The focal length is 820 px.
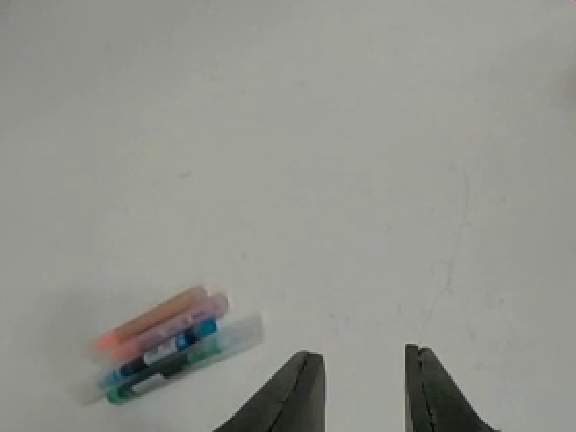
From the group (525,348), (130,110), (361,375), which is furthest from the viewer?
(130,110)

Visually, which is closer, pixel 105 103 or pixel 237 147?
pixel 237 147

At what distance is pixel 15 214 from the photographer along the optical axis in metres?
0.678

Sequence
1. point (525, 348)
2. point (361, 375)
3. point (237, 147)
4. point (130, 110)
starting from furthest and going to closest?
point (130, 110)
point (237, 147)
point (361, 375)
point (525, 348)

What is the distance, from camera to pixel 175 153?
0.544 m

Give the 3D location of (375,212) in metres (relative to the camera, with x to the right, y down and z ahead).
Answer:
(0.045, -0.001, 0.417)

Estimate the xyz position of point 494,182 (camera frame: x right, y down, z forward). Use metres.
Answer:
(0.096, -0.016, 0.370)

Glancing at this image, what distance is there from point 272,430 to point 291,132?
1.228ft

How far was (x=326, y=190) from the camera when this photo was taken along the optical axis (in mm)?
444

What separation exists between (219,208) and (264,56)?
0.313 ft

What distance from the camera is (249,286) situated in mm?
472

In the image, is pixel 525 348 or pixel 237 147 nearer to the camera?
pixel 525 348

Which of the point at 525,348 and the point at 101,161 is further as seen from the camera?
the point at 101,161

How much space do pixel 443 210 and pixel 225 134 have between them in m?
0.174

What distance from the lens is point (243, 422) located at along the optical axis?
10.7 centimetres

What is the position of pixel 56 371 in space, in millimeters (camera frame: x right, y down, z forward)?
(-163, 111, 596)

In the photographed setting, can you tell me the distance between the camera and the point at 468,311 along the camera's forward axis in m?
0.367

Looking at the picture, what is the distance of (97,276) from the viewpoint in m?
0.581

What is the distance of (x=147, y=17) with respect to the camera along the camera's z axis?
59.8 cm

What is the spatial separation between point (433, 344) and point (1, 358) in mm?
401

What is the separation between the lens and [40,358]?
2.015 feet

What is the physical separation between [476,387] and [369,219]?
107 mm

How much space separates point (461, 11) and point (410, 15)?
32mm
